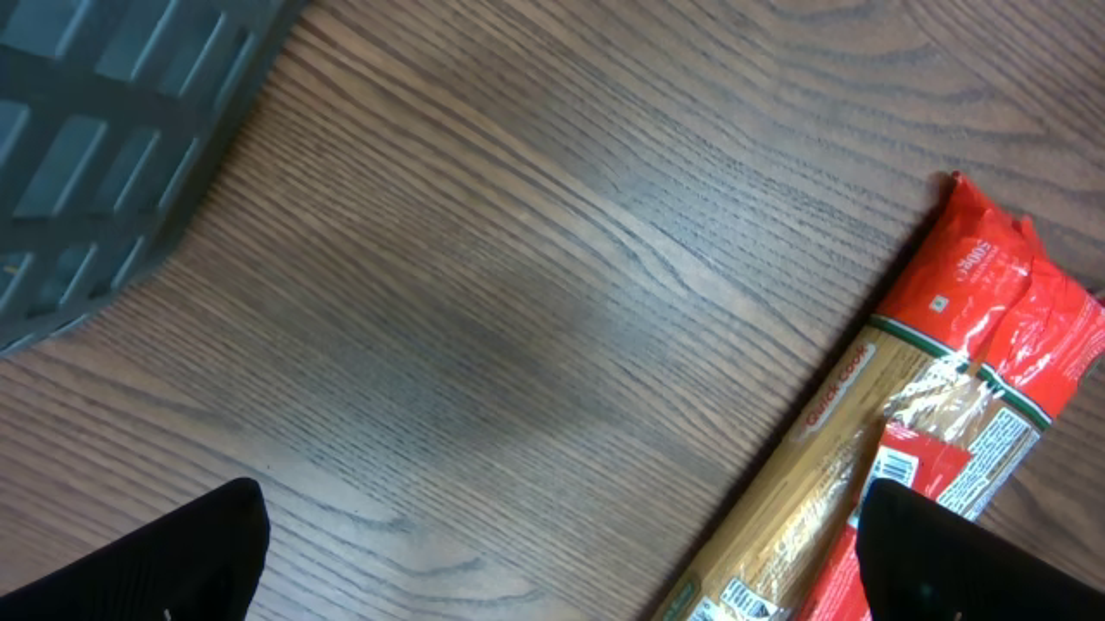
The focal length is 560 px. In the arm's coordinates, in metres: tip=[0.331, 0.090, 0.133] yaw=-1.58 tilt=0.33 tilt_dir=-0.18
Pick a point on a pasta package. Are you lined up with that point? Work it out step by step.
Pasta package: at (976, 345)
Where the gripper would land: (533, 347)
Gap right in the image ≈ 0.166 m
Gap up in the image ≈ 0.008 m
Image right, in the arm's axes = (cos(yaw), sin(yaw)) = (cos(-1.58), sin(-1.58)) = (-0.009, -1.000)
Image up, in the arm's axes = (-sin(yaw), cos(yaw)) = (1.000, -0.009)
Move = gap right * image right + gap up * image up = 0.166 * (-0.009, -1.000) + 0.008 * (1.000, -0.009) = (0.007, -0.166) m
Goal = tip + move = (0.331, 0.090) + (0.007, -0.166) = (0.338, -0.076) m
Length of the move = sqrt(0.007^2 + (-0.166)^2) = 0.166 m
Lined up (within 0.02 m)? 0.166 >= 0.02, so no
